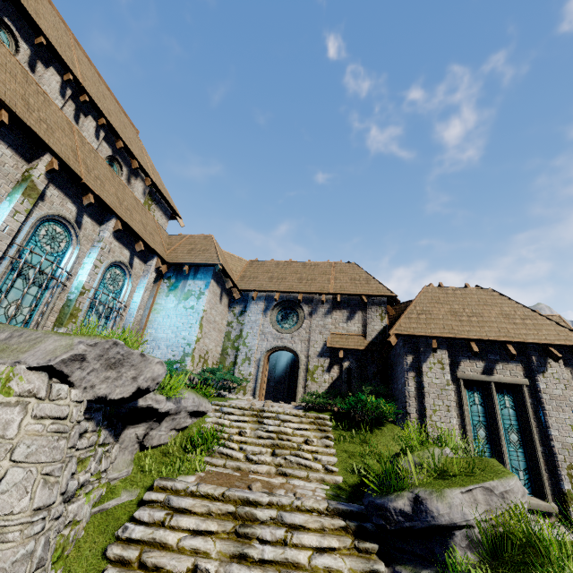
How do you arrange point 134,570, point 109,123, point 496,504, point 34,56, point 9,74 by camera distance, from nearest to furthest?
point 134,570 → point 496,504 → point 9,74 → point 34,56 → point 109,123

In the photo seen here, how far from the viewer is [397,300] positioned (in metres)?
15.0

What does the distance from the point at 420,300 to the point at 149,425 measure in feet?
38.6

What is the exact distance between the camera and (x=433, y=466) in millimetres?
6230

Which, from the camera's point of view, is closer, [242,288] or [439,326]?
[439,326]

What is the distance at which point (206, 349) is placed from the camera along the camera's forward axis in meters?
14.2

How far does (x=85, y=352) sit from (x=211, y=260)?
10162 millimetres

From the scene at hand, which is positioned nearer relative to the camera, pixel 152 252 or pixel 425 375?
pixel 425 375

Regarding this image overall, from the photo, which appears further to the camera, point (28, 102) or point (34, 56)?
point (34, 56)

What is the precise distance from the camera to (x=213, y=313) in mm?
14875

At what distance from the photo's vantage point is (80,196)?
34.3 ft

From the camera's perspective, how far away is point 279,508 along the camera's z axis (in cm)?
619

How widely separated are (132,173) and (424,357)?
18340 mm

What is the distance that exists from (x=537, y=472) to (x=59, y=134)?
19689mm

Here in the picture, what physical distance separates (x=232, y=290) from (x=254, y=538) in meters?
12.5

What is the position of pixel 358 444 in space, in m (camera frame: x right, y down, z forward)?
(2.42, 5.30, 9.62)

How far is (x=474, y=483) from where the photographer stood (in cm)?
552

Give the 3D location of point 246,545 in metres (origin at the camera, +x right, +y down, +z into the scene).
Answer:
(-0.73, 4.73, 5.23)

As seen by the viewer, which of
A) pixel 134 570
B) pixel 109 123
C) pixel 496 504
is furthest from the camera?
pixel 109 123

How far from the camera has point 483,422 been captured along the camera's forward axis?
33.5ft

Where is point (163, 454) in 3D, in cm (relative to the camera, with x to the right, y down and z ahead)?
(-336, 458, 782)

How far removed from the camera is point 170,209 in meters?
20.5

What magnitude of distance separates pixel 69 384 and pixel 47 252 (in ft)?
21.7
